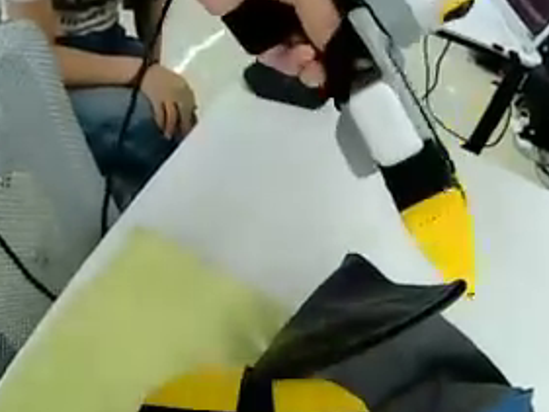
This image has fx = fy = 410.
Give the depth of the surface at (83, 358) relative to the camera.
219 mm
Give me the difference in range between the surface at (184, 55) and the surface at (45, 399), the first being farther.
1657 mm
What's the z-distance of the surface at (444, 366) from the camera?
250 mm
quick check: the surface at (360, 104) or the surface at (194, 73) closer to cam?
the surface at (360, 104)
Kindly provide the distance between the surface at (45, 399) and the surface at (194, 73).
1751 mm
The surface at (249, 231) — depth?
315 mm
If I drew a straight line from the surface at (444, 366) to the surface at (360, 104), how long would it be?
191 mm
